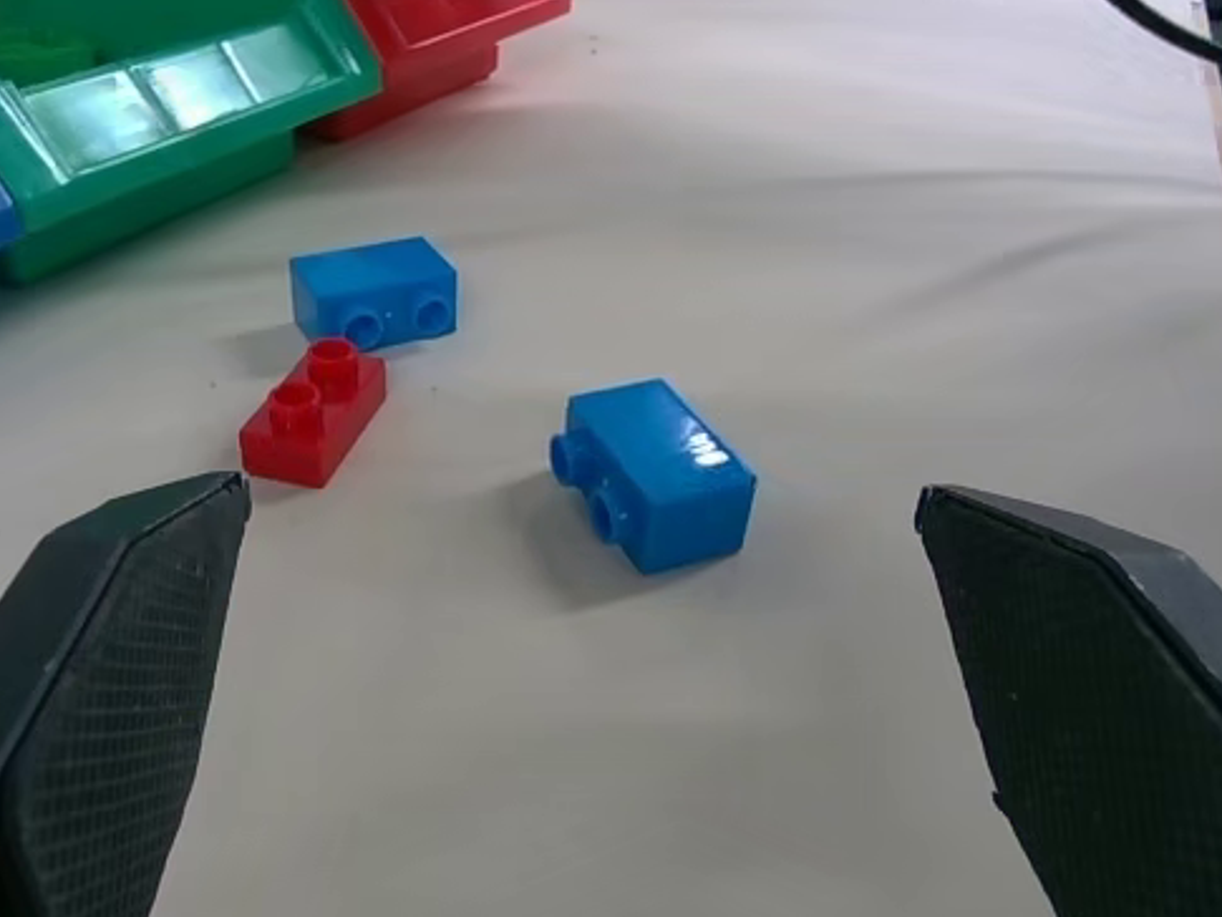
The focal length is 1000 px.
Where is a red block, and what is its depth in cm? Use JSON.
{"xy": [298, 437], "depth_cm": 17.6}
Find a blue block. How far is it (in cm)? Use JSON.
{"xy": [666, 487], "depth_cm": 15.8}
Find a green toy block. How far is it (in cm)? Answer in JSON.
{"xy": [129, 84], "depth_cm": 22.2}
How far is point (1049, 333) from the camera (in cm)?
23.4
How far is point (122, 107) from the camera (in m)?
0.219
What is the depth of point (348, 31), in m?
0.276
